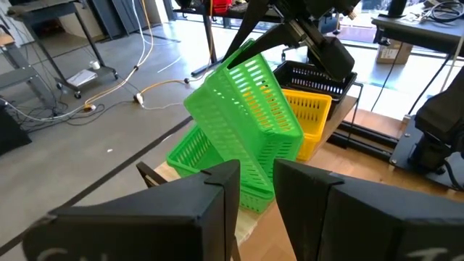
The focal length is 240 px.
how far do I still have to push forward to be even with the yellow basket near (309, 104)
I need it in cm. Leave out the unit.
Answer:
32.1
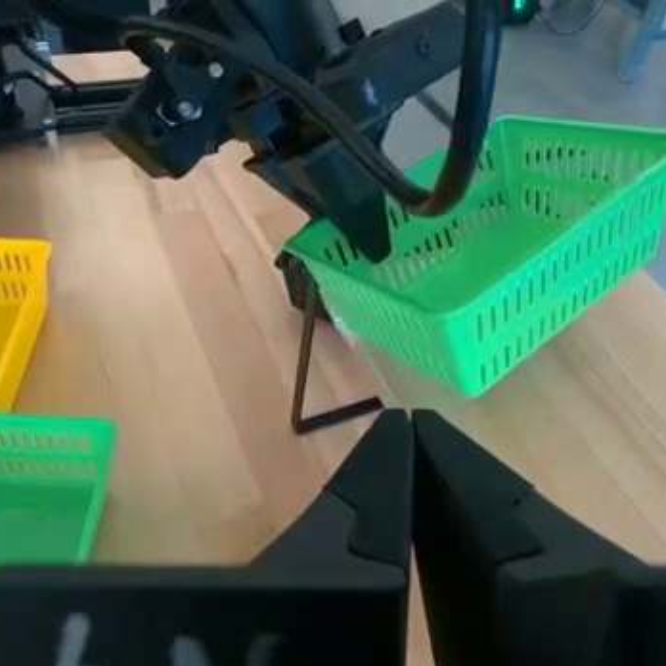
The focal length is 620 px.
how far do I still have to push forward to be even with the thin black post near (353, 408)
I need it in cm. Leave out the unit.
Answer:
32.5
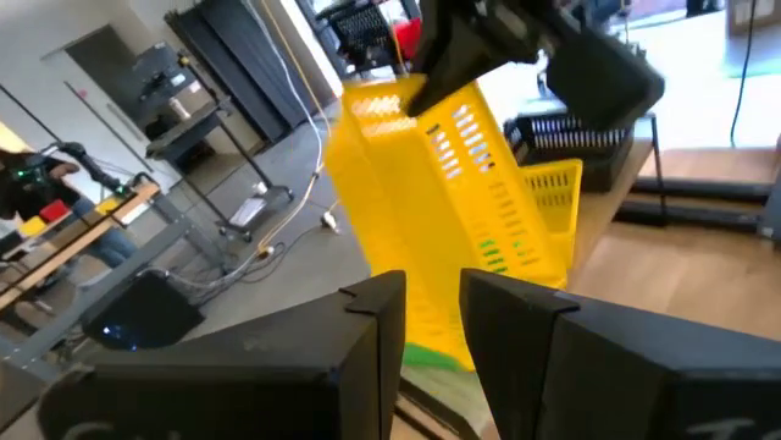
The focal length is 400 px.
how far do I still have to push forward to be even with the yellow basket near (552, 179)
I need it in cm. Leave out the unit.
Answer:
33.9
